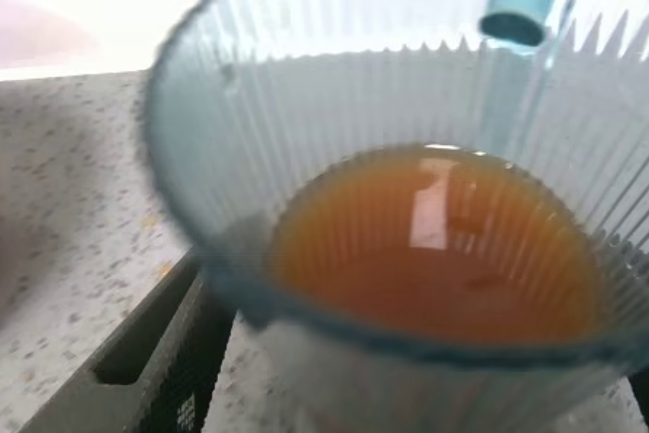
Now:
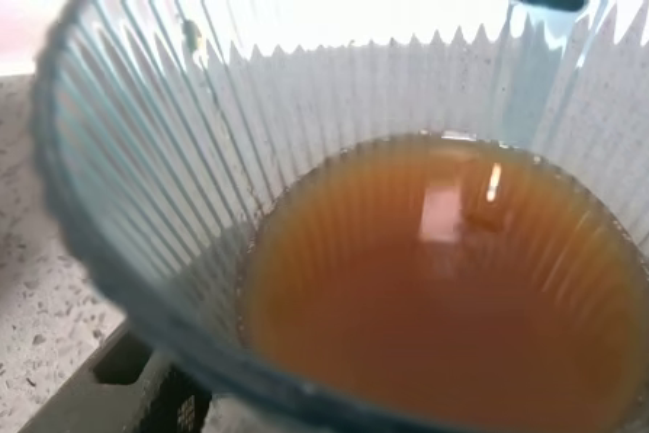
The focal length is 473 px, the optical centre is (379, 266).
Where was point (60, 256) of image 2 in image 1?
[90, 245]
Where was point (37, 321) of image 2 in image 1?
[72, 302]
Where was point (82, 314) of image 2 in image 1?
[112, 296]
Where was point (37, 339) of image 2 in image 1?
[72, 317]
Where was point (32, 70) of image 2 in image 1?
[58, 75]
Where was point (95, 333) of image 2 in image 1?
[124, 313]
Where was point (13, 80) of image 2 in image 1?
[39, 83]
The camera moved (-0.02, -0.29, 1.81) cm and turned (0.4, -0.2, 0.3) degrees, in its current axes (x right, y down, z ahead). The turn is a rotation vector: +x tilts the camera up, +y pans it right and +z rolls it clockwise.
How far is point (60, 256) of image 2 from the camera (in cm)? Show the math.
Match in image 1: (90, 245)
Lens distortion: small
Corrected for the turn = (90, 245) rotated by (-0.4, 0.2, -0.3) degrees = (92, 250)
Disparity in x = 92 − 60 = 32 px
Pixels from centre = 92 − 379 = -287 px
Depth = (focal length × move right − pixels from centre × move ahead) ÷ disparity = (473 × (-0.02) − (-287) × 1.81) ÷ 32 = (-9.46 − (-519.47)) ÷ 32 = 510.01 ÷ 32 = 15.9 cm
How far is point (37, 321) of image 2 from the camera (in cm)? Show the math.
Match in image 1: (72, 302)
Lens distortion: small
Corrected for the turn = (72, 302) rotated by (-0.4, 0.2, -0.3) degrees = (74, 307)
Disparity in x = 74 − 37 = 37 px
Pixels from centre = 74 − 379 = -305 px
Depth = (focal length × move right − pixels from centre × move ahead) ÷ disparity = (473 × (-0.02) − (-305) × 1.81) ÷ 37 = (-9.46 − (-552.05)) ÷ 37 = 542.59 ÷ 37 = 14.7 cm
